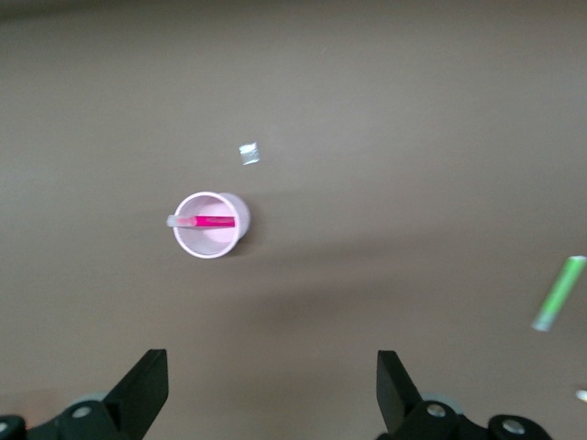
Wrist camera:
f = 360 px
Query: Is the pink marker still farther away than 20 centimetres along the line the tool tip is pointing? Yes or no?
Result: Yes
Query: Find the left/right offset of the pink marker relative to the tips of the gripper. [cm]
Result: 15.1 centimetres to the left or so.
